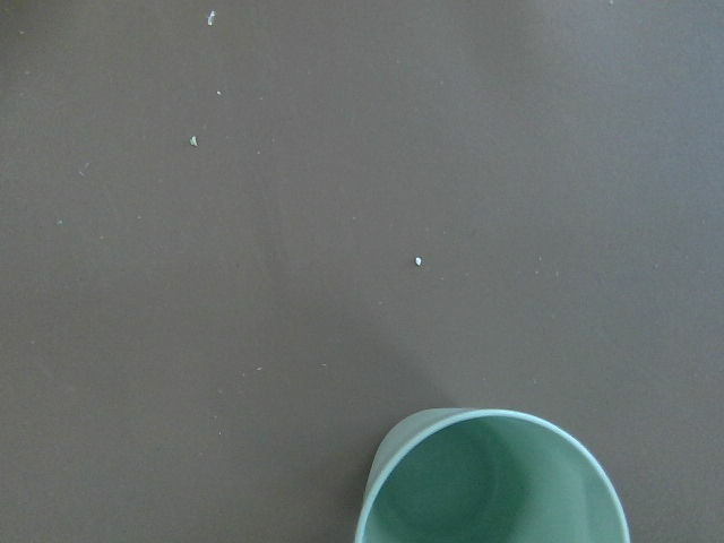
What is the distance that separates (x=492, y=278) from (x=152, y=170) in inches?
6.24

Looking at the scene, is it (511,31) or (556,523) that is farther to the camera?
(511,31)

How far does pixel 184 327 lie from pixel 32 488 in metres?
0.089

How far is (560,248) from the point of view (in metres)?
0.237

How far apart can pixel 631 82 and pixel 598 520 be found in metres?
0.197

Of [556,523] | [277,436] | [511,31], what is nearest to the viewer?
[556,523]

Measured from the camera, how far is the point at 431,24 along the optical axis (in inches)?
9.73

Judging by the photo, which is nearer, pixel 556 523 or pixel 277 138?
pixel 556 523

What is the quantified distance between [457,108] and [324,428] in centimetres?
15.6

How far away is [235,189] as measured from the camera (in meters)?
0.234

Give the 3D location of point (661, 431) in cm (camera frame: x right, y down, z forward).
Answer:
(13.0, 6.9, 22.9)

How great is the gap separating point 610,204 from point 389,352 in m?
0.122

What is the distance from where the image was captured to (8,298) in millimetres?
224

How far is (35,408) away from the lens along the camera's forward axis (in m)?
0.219

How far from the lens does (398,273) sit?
233mm

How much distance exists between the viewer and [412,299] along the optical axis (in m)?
0.232

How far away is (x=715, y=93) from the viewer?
0.249 meters

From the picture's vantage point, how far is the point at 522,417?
0.489ft

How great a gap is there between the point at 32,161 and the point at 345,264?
14.6cm

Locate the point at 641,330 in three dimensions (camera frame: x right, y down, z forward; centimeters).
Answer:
(12.4, 2.5, 23.4)

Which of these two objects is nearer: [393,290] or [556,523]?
[556,523]

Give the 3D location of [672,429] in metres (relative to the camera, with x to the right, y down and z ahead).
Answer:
(0.136, 0.068, 0.230)

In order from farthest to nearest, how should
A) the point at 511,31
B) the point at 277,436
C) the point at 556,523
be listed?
the point at 511,31 > the point at 277,436 > the point at 556,523
